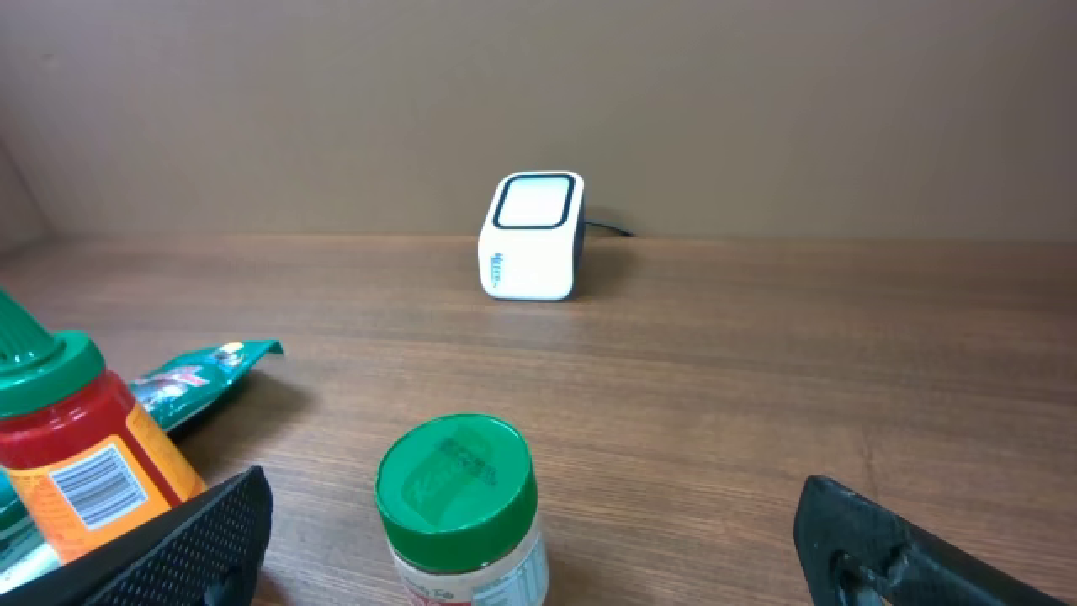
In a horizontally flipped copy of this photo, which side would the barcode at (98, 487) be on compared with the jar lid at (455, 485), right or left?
right
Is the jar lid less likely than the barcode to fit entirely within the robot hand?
yes
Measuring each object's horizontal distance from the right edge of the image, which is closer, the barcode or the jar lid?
the jar lid
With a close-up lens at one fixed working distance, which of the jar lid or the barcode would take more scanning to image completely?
the jar lid
